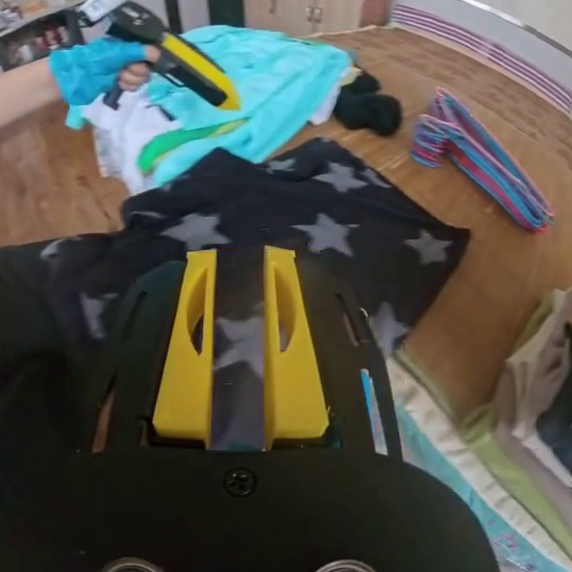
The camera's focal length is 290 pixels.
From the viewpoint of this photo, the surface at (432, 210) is 55 centimetres away.
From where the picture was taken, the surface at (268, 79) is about 61 centimetres away.
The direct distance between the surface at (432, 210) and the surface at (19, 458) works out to 75 centimetres.
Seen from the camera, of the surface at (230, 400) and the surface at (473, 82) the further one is the surface at (473, 82).
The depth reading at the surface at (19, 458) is 18 centimetres.
